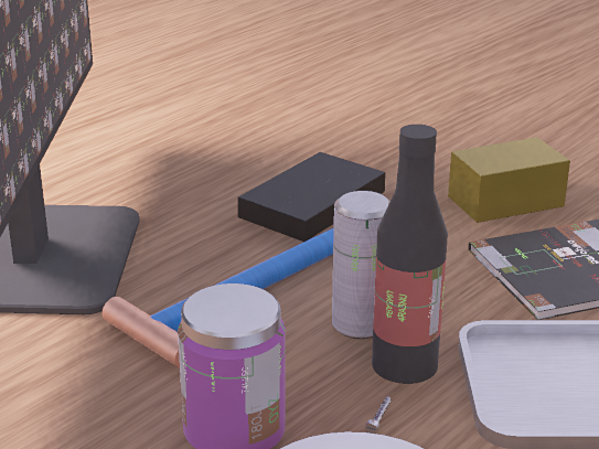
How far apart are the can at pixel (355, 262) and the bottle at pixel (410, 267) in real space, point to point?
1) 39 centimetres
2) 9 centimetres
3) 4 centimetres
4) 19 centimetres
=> 2) 9 centimetres
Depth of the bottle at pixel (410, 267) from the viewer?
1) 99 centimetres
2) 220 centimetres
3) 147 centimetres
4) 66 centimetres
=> 1) 99 centimetres
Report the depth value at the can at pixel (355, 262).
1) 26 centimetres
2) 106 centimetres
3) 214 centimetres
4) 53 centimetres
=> 2) 106 centimetres
